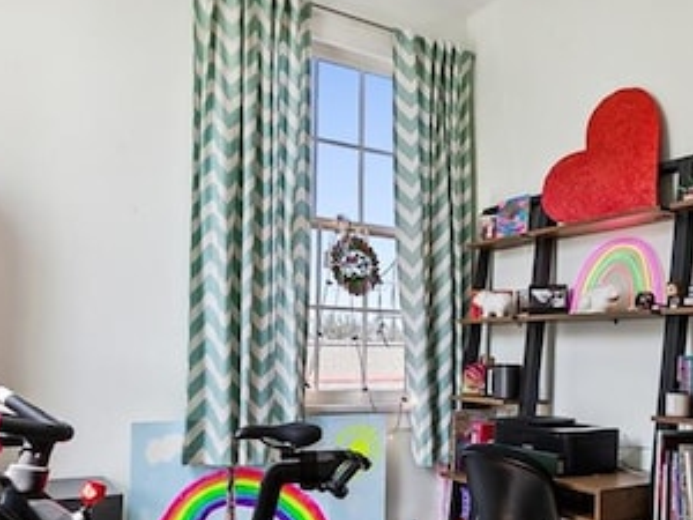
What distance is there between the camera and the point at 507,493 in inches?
93.3

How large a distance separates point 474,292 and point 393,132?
0.95m

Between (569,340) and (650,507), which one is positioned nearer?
(650,507)

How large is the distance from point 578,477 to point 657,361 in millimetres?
599

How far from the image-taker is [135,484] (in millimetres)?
2681

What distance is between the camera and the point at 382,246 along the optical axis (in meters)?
3.55

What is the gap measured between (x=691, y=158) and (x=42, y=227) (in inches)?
101

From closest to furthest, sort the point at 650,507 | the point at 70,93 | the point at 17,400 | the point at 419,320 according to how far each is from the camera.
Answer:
the point at 17,400, the point at 650,507, the point at 70,93, the point at 419,320

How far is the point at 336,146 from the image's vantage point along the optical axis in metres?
3.50

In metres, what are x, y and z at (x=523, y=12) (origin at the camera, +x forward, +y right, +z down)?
(3.60, 0.93, -1.27)

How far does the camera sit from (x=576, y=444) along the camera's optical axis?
2.47 metres

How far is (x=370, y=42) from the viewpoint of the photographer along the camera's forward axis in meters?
3.55

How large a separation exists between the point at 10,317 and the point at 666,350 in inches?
100

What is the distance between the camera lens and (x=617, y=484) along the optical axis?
2.34 m

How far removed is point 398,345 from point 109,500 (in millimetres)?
1649

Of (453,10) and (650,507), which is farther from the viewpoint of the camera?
(453,10)

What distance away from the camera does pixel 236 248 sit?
296 centimetres

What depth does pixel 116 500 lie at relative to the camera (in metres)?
2.40

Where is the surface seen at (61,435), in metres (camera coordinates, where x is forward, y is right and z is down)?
(1.56, -0.68, 0.43)

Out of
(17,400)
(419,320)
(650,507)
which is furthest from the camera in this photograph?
(419,320)

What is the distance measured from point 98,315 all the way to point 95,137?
74 cm

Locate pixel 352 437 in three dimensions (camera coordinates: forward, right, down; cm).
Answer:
(316, 3, 89)

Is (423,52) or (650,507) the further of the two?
(423,52)
